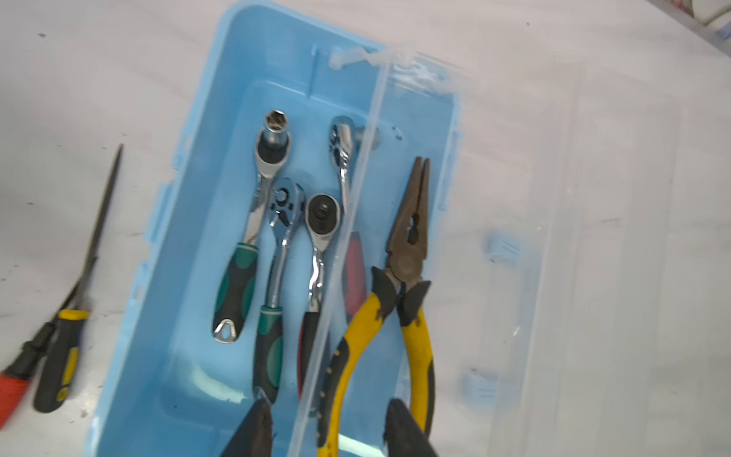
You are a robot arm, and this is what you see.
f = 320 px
How much extra depth does pixel (172,376) have over the yellow-handled pliers at (406,283)? (Unit: m)
=> 0.035
Estimate the distance from the camera to pixel (687,77). (Unit: m)
=> 0.378
Does pixel (275,152) appear deeper in the image than pixel (569,244)? (yes/no)
=> no
What's the 3D distance the yellow-handled pliers at (406,283) to pixel (272,105)? (Unit: m)
=> 0.173
Which sits further from the lens, pixel (668,116) or pixel (112,283)?
=> pixel (668,116)
Say the depth of pixel (272,105). (Unit: m)
=> 0.256
Taking depth into account, what's the distance between pixel (569,244) and pixel (687,77)? (Unit: m)
=> 0.221
